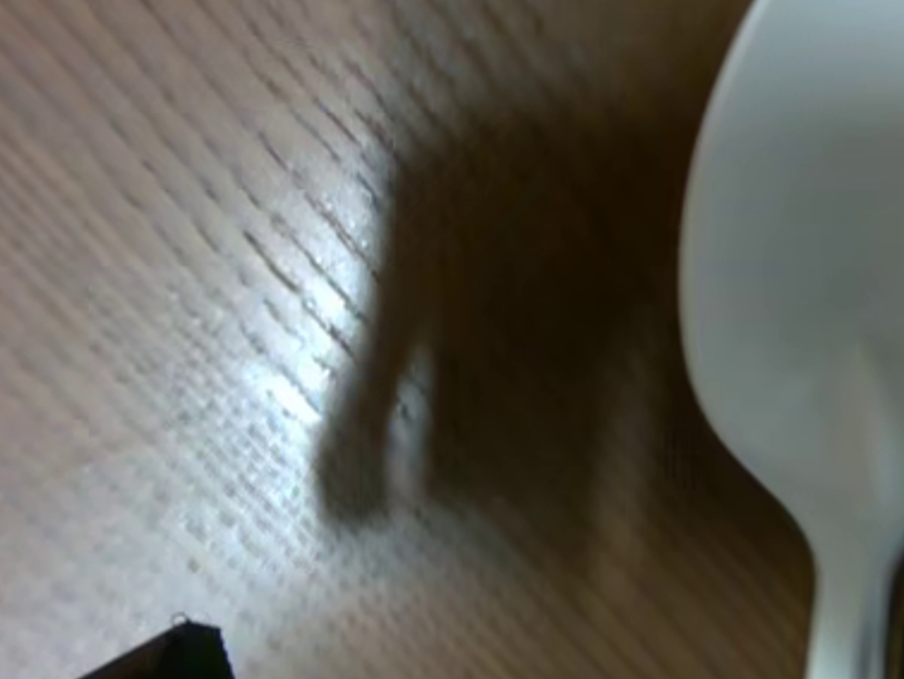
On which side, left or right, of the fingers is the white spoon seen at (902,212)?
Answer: Right
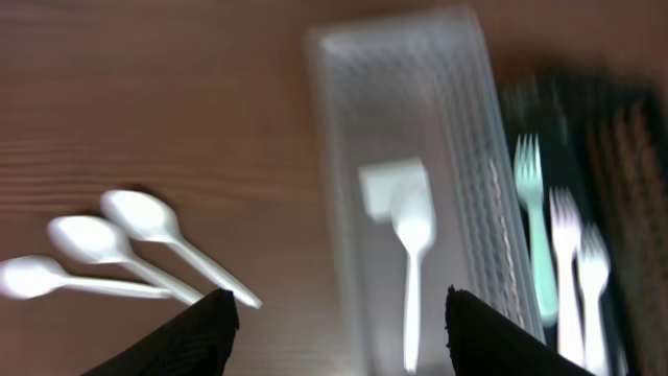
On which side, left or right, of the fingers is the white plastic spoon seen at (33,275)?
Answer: Left
